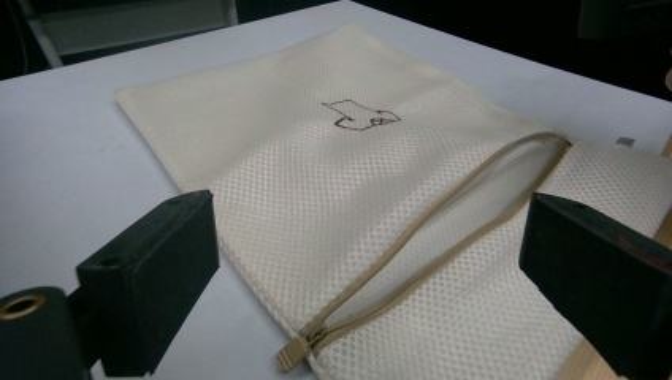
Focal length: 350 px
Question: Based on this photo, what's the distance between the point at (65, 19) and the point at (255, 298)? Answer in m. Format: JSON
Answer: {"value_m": 1.607}

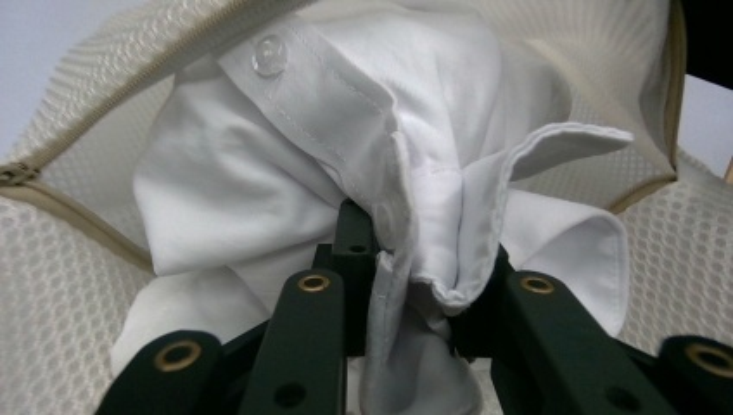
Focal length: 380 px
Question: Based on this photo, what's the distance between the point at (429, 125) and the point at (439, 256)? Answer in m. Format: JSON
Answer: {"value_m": 0.031}

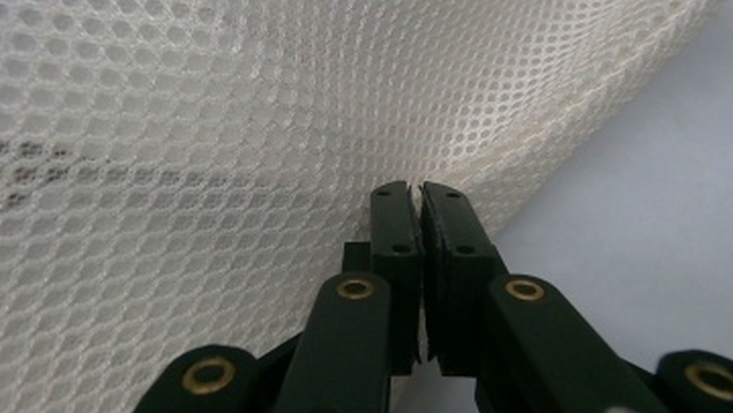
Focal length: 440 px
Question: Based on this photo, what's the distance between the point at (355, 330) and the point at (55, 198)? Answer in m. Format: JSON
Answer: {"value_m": 0.062}

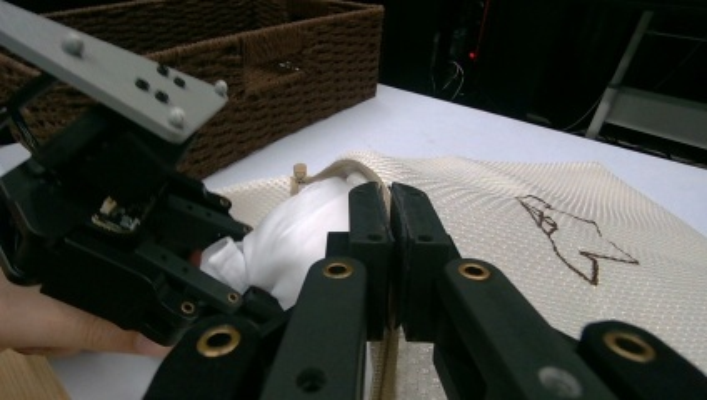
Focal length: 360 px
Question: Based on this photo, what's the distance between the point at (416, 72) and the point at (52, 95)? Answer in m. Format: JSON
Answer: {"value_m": 1.543}

